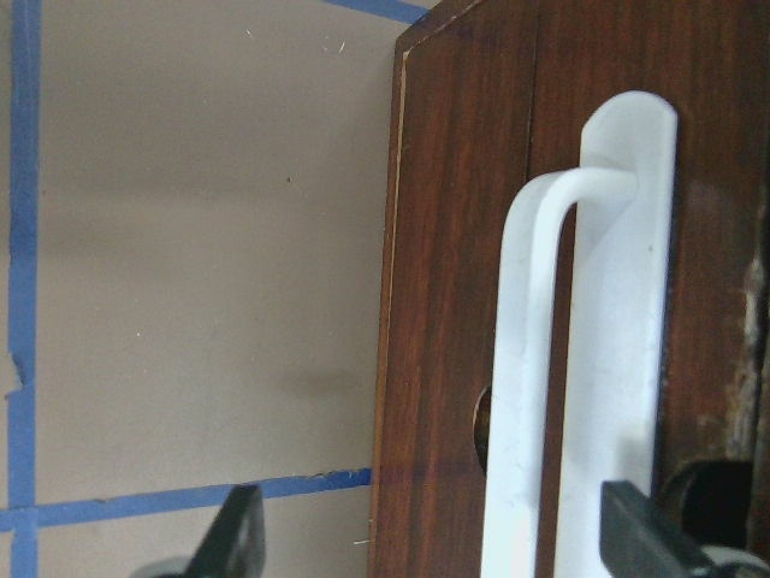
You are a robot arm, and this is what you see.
The sideways and vertical offset from the gripper's axis to the white bar handle at (621,183) is 4.5 centimeters to the right and 8.7 centimeters up.
